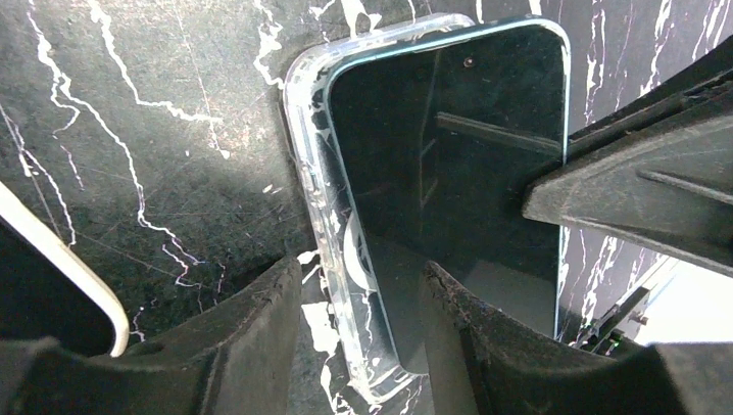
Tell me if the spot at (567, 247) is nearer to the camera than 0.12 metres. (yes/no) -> no
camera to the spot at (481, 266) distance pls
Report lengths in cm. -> ~16.5 centimetres
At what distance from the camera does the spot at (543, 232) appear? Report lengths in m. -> ~0.155 metres
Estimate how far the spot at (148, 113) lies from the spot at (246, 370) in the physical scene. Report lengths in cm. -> ~6.6 centimetres
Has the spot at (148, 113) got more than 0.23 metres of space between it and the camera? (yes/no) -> no
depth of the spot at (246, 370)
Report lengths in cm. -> ~8.2 centimetres
